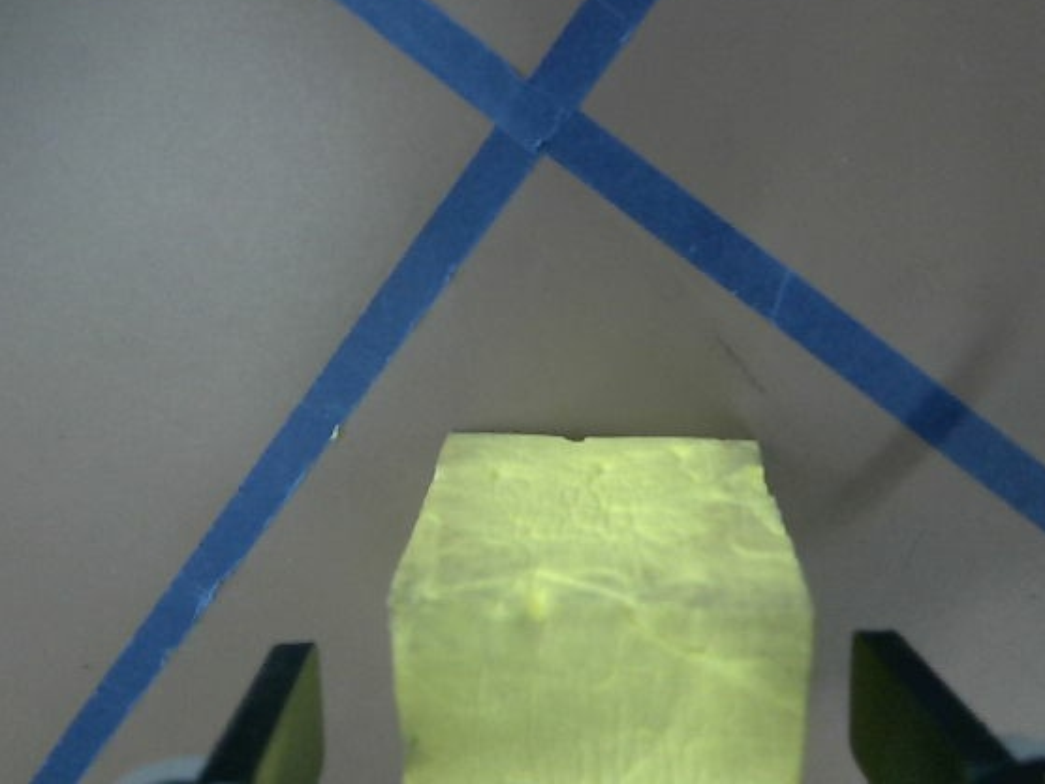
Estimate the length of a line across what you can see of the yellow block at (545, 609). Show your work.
Physical size ~ 5.8 cm
Opposite edges: (389, 609), (811, 609)
Apparent size = 811 - 389 = 422 px
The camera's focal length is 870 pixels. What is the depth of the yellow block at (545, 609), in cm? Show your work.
Distance from the camera = focal length * physical size / apparent size = 870 * 5.8 / 422 = 12.0 cm
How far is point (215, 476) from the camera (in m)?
0.188
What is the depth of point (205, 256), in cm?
17.4
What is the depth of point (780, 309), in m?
0.163
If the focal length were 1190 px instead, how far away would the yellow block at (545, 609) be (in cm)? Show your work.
Distance from the camera = focal length * physical size / apparent size = 1190 * 5.8 / 422 = 16.4 cm
